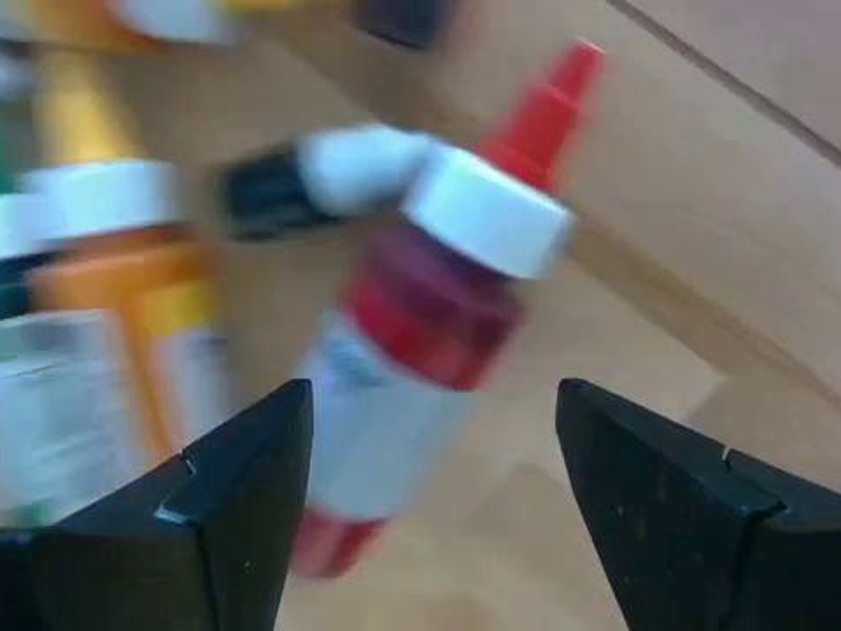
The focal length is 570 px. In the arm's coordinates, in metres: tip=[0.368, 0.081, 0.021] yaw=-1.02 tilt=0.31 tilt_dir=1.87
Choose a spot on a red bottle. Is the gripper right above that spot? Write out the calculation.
Red bottle: at (407, 333)
Going straight down, the gripper lands at: (449, 411)
Offset right in the image: about -0.008 m
Offset up in the image: about 0.016 m
Image right, in the arm's axes = (cos(yaw), sin(yaw)) = (cos(-1.02), sin(-1.02)) = (0.523, -0.852)
Image up, in the arm's axes = (-sin(yaw), cos(yaw)) = (0.852, 0.523)
Move = offset right * image right + offset up * image up = -0.008 * (0.523, -0.852) + 0.016 * (0.852, 0.523) = (0.009, 0.015) m
Target = tip + move = (0.368, 0.081) + (0.009, 0.015) = (0.377, 0.096) m
Distance to move = sqrt(0.009^2 + 0.015^2) = 0.017 m
Lined up (within 0.02 m)? 0.017 < 0.02, so yes
